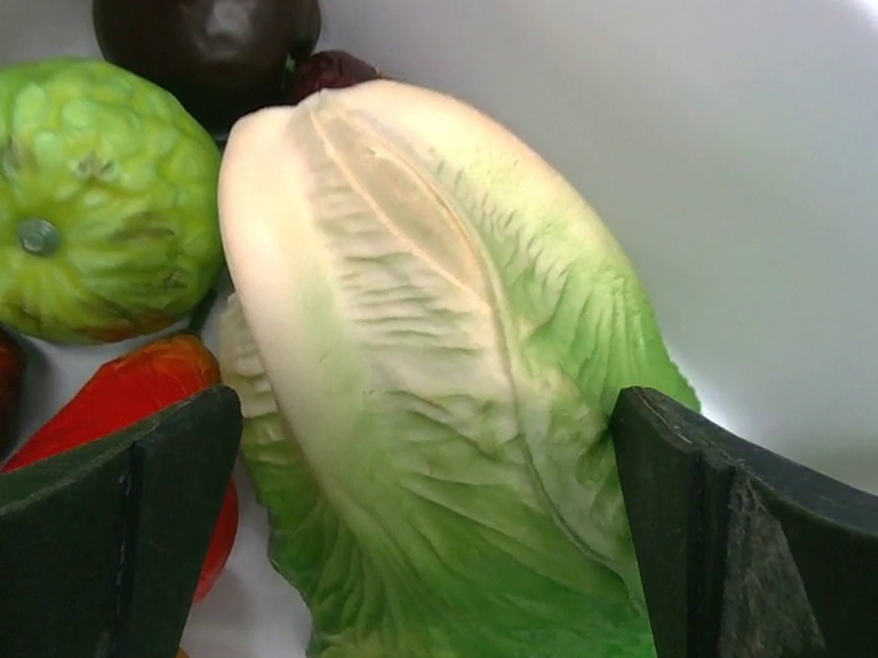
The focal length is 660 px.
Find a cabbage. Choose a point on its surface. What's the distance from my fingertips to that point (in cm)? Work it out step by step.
Where the fingertips would meet: at (424, 399), depth ≈ 14.9 cm
Cabbage: at (439, 332), depth ≈ 13.9 cm
Forward = object depth − fingertip depth = 13.9 − 14.9 = -1.0 cm
Right of the fingertips ≈ 0.4 cm
Down from the fingertips ≈ -1.5 cm
Total distance = √(forward² + right² + down²) = √((-1.0)² + 0.4² + (-1.5)²) = 1.8 cm
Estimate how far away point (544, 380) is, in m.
0.140
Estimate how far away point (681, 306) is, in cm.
21.5
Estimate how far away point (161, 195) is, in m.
0.155
